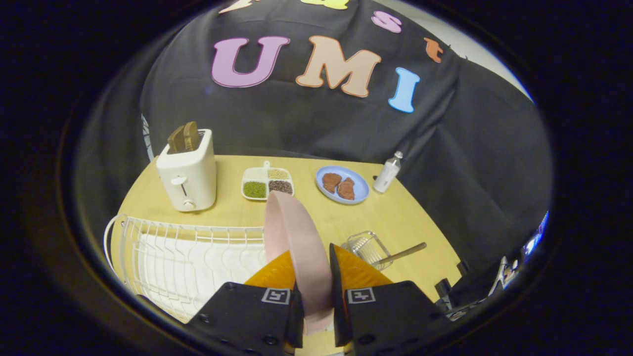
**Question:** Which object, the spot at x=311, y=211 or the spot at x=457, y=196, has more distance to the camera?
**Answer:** The spot at x=457, y=196

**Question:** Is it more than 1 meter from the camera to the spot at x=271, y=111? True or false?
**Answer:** False

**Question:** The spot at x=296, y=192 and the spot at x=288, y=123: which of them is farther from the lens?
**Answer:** The spot at x=288, y=123

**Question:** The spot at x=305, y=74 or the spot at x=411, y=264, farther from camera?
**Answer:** The spot at x=305, y=74

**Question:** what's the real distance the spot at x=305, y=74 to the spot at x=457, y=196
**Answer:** 1.186 meters

